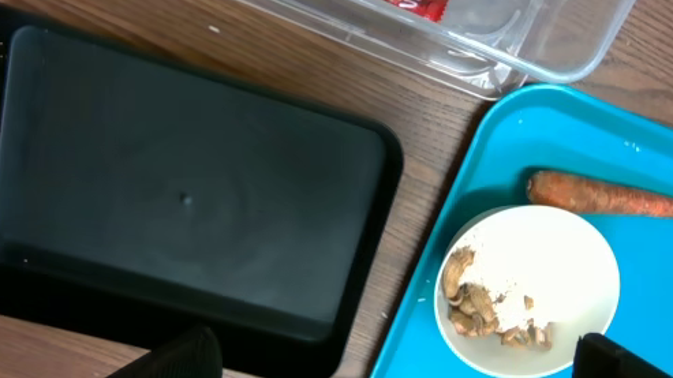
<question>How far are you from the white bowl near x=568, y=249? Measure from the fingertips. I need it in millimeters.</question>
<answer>roughly 233mm</answer>
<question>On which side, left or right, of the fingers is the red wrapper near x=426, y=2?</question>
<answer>Looks like right.</answer>
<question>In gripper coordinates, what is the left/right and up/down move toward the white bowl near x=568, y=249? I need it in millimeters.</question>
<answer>You'd move 115mm right and 92mm down.</answer>
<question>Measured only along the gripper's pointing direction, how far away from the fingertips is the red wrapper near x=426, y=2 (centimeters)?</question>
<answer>20.6cm more.</answer>
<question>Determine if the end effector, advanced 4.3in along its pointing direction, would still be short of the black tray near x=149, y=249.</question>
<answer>Yes.</answer>
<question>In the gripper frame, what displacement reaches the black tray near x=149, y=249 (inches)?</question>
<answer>It's 7.0in left, 4.0in down and 7.6in forward in the gripper's frame.</answer>
